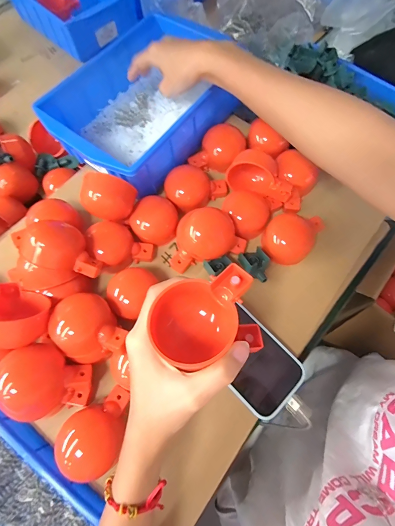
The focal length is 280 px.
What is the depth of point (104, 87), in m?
0.350
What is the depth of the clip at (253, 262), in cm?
34.8
